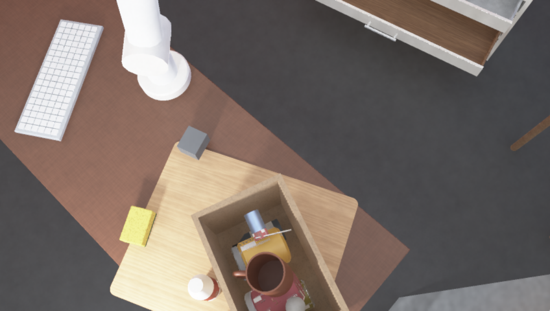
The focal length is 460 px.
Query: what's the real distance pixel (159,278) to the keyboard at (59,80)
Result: 61.9 centimeters
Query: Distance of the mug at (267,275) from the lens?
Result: 95.3 centimeters
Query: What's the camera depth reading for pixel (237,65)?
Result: 209.9 centimeters
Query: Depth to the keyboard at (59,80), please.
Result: 128.2 centimeters
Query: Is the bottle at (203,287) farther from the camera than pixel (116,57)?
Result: No
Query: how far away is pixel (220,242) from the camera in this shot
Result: 112.8 centimeters
